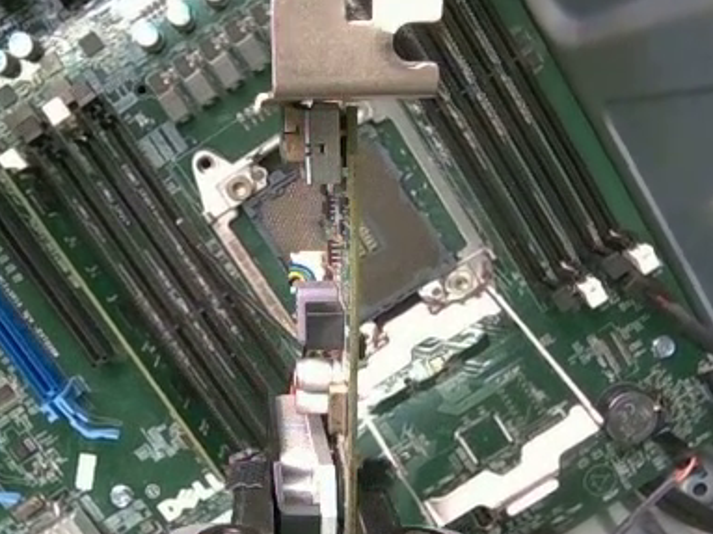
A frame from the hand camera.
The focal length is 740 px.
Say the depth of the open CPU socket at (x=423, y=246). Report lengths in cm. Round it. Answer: It's 26 cm away.
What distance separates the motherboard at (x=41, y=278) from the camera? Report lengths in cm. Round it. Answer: 23 cm or so.
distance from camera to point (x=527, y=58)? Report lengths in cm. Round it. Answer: The camera is 26 cm from point (x=527, y=58).
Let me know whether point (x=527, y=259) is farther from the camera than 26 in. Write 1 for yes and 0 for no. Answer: 0
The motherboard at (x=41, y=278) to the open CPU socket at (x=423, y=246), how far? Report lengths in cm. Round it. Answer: My estimate is 13 cm.
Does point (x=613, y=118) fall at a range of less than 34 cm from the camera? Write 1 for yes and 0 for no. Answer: 1
